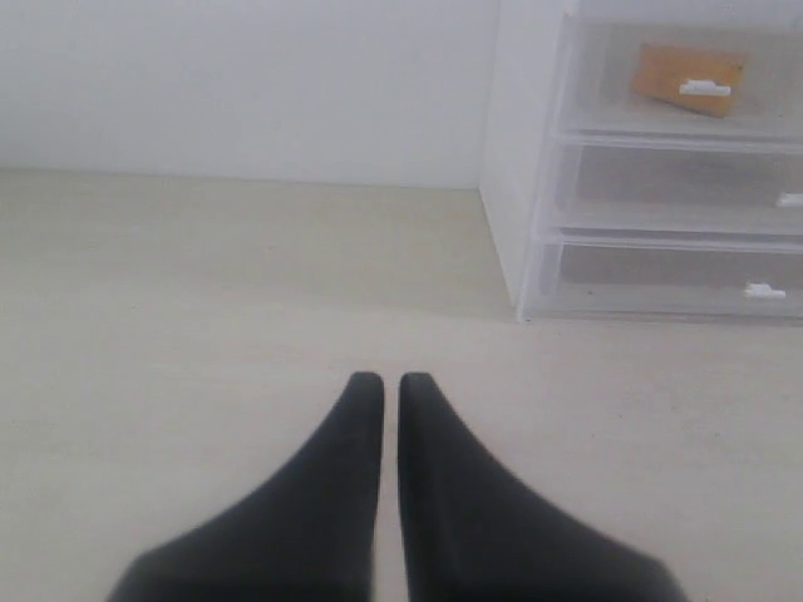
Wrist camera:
The distance separating the small white handle at (x=695, y=87) from the fingertips is 36.4 cm.
